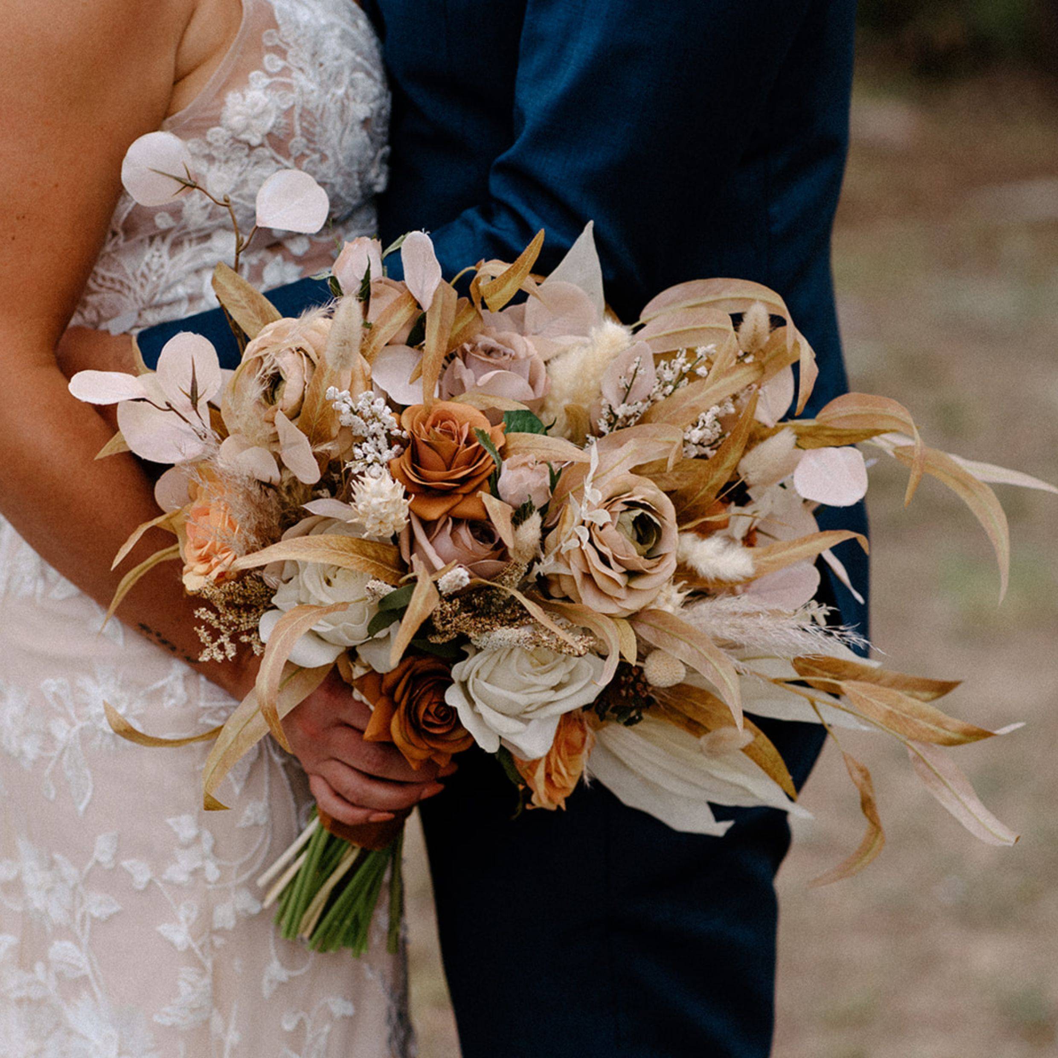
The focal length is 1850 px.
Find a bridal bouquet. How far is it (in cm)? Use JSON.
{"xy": [530, 542], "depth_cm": 93.8}
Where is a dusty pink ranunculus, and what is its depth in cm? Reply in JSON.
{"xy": [613, 546], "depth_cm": 93.0}
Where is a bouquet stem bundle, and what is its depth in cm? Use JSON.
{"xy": [336, 891], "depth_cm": 118.7}
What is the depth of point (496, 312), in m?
1.00
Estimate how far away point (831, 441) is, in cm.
100.3
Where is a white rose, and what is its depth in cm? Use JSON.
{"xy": [521, 695], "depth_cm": 96.3}
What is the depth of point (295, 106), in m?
1.10
